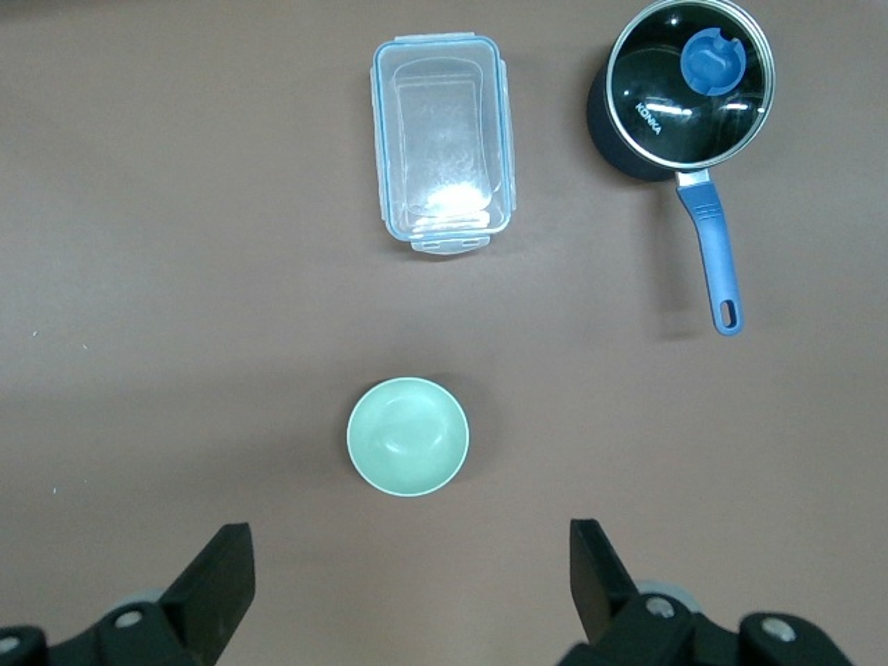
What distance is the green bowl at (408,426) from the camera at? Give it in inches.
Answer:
About 24.9in
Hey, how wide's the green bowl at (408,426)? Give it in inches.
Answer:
About 5.5in
